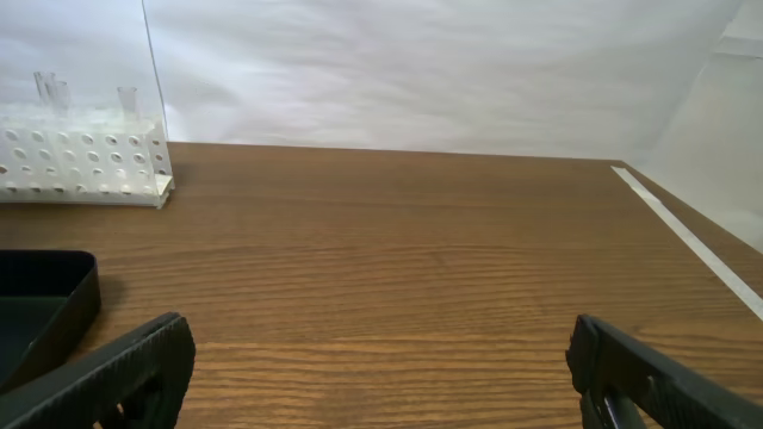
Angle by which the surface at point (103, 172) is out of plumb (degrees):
1
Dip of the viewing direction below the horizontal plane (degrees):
32
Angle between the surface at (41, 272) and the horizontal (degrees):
76
